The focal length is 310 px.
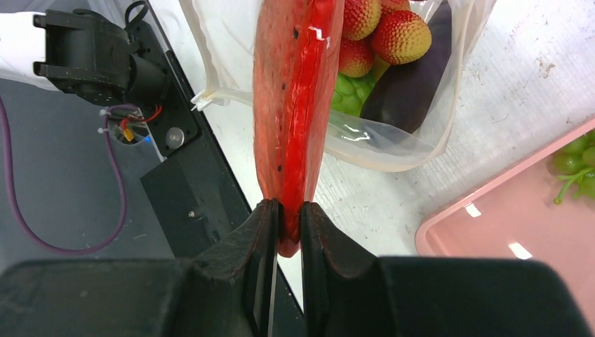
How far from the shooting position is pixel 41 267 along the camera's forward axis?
3.2cm

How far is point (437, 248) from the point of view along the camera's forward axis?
0.320m

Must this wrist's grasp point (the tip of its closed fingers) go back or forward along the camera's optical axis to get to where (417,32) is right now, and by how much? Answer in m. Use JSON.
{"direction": "forward", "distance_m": 0.047}

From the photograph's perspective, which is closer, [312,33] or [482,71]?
[312,33]

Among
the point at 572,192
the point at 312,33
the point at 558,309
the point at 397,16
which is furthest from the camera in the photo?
the point at 572,192

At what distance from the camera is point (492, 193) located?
305 mm

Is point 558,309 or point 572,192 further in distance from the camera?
point 572,192

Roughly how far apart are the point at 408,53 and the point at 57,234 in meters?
0.587

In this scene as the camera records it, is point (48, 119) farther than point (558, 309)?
Yes

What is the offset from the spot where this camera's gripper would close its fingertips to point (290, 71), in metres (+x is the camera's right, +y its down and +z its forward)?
(0.001, -0.055, -0.033)

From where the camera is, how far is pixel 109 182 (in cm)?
46.6

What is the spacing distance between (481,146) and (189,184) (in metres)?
0.358

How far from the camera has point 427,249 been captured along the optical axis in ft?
0.816

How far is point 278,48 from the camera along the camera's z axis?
0.417 ft

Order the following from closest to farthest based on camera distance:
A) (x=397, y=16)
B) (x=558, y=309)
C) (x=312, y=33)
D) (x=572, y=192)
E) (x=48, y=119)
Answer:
(x=558, y=309)
(x=312, y=33)
(x=397, y=16)
(x=572, y=192)
(x=48, y=119)

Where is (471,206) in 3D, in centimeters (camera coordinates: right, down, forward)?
(18.2, 3.9, 31.1)

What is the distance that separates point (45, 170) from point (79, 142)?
0.301ft

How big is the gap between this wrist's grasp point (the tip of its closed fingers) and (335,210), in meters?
0.216

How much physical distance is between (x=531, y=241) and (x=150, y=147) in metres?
0.478

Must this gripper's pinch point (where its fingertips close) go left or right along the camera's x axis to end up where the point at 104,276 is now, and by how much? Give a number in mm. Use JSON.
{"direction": "left", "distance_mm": 17}

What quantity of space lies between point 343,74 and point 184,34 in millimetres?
288

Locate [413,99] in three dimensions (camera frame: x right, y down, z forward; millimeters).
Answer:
(84, -49, 215)

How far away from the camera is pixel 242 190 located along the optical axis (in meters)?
0.397

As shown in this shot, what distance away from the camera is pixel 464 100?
315 millimetres

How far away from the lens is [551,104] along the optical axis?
29.3cm

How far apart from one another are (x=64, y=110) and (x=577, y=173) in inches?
26.94

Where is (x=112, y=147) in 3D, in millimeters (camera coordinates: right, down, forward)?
(-281, -32, 465)
